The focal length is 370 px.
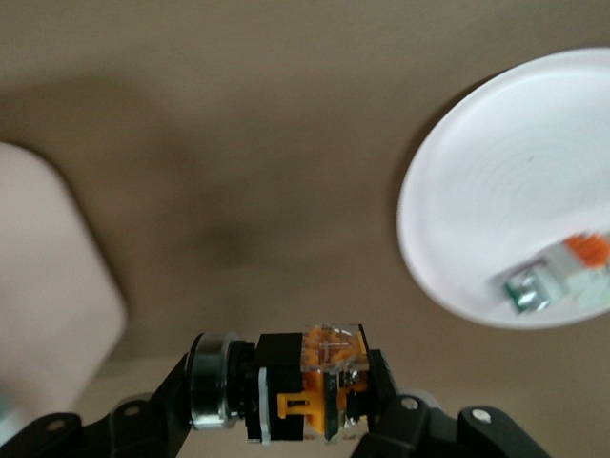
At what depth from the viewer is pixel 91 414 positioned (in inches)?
16.55

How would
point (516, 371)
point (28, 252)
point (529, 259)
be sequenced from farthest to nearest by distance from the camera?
point (516, 371), point (529, 259), point (28, 252)

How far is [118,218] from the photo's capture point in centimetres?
30.0

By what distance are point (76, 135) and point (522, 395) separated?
427mm

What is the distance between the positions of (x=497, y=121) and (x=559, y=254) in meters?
0.103

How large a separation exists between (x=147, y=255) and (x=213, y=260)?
0.058 metres

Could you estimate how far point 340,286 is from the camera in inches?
11.83

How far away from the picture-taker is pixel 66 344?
0.826 ft

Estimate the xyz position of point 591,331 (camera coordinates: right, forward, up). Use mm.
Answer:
(224, 288, -80)

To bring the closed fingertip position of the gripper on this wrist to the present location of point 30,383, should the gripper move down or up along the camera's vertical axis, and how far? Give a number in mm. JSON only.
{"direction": "down", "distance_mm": 30}

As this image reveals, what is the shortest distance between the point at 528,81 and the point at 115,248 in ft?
1.068

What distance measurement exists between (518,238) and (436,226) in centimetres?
5.9

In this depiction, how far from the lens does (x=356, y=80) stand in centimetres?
23.3

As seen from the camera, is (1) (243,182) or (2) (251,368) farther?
(1) (243,182)

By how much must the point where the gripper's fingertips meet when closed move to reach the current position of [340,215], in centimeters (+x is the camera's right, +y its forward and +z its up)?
(3.6, 11.0, 7.1)

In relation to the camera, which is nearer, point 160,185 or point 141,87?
point 141,87

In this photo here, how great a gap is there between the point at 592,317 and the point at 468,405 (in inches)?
5.12

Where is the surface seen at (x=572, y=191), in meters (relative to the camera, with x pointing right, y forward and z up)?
(0.175, 0.241, 0.026)

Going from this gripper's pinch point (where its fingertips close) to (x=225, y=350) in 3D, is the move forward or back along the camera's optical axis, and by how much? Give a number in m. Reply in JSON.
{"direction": "back", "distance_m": 0.030}

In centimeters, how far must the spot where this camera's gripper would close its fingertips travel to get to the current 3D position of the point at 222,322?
18.3

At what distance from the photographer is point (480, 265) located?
27.0 centimetres

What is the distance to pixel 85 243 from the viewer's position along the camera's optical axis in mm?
293

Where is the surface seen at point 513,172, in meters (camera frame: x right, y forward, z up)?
(0.135, 0.240, 0.038)

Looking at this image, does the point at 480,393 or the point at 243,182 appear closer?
the point at 243,182

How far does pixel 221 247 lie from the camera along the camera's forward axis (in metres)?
0.299

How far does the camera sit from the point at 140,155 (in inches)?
10.75

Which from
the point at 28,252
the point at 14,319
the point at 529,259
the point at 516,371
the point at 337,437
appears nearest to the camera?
the point at 337,437
